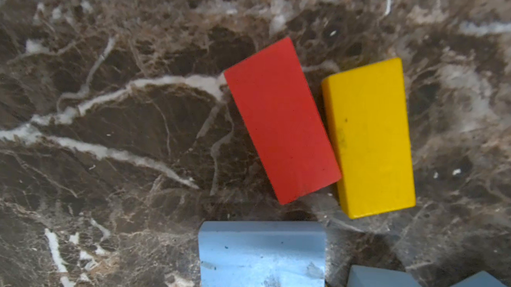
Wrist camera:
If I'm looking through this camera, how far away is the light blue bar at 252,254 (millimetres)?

It's 123 mm away.

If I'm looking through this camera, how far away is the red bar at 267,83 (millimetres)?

It's 105 mm away.

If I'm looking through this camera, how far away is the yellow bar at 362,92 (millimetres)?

It's 104 mm away.

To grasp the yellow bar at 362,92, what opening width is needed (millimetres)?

Roughly 31 mm.

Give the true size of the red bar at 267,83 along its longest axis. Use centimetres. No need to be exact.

It's about 6 cm long.

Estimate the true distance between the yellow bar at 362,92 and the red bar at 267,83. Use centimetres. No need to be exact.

approx 4 cm

